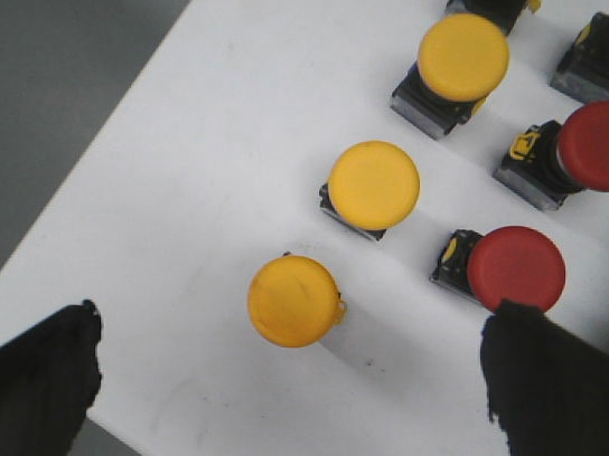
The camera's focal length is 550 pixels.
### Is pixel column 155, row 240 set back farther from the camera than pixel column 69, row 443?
yes

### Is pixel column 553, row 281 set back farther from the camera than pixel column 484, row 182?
no

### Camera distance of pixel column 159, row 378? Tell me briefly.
It's roughly 29.6 centimetres from the lens.

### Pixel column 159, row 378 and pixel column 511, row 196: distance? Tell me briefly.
Straight line: 21.3 centimetres.

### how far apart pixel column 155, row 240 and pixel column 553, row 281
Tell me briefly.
I'd say 19.9 centimetres.

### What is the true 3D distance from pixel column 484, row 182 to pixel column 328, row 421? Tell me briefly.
My estimate is 15.2 centimetres.

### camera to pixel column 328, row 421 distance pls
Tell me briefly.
About 29.2 centimetres from the camera.

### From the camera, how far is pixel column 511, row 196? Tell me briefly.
29.9 centimetres.

